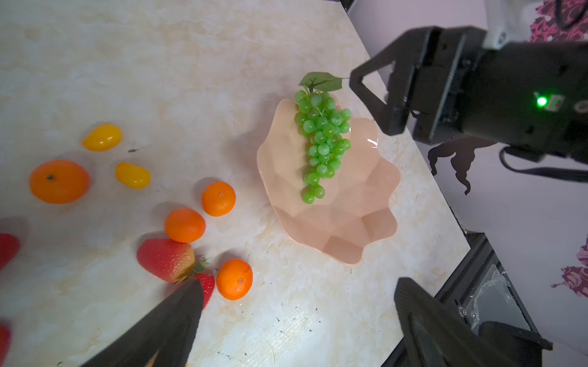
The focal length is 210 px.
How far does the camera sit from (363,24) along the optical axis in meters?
0.62

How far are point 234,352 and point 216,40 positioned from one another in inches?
17.57

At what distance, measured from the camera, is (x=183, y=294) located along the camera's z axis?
86 millimetres

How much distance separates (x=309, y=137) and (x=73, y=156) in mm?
305

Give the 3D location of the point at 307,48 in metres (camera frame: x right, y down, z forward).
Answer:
(0.025, -0.271, 0.464)

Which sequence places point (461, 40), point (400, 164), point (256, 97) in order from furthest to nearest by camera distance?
point (400, 164) > point (256, 97) > point (461, 40)

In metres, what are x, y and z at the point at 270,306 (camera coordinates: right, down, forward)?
(-0.034, 0.164, 0.276)

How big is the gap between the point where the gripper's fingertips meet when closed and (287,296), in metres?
0.22

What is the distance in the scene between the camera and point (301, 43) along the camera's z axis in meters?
0.46

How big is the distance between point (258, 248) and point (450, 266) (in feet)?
1.41

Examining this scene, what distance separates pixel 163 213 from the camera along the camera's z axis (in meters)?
0.26

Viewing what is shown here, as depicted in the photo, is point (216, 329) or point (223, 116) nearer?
point (216, 329)

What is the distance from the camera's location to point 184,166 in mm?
282

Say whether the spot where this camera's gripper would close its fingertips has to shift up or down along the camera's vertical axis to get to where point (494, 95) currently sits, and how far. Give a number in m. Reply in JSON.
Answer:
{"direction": "up", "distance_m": 0.097}

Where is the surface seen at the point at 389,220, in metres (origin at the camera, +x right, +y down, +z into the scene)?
(0.152, 0.068, 0.334)

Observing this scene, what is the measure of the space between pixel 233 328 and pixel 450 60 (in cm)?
31.9

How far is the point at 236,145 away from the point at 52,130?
0.21 m

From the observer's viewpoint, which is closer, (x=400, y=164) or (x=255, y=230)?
(x=255, y=230)

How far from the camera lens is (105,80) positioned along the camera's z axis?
27.2cm

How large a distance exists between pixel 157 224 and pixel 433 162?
658mm

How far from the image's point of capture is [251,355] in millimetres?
251

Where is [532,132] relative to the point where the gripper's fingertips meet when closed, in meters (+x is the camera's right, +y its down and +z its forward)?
(0.136, -0.074, 0.022)

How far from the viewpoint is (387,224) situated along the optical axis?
330 millimetres

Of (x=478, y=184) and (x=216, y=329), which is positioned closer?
(x=216, y=329)

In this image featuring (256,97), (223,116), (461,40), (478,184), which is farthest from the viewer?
(478,184)

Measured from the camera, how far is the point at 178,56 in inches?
12.85

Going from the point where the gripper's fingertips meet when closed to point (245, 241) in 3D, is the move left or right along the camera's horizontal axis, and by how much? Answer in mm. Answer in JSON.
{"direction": "left", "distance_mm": 71}
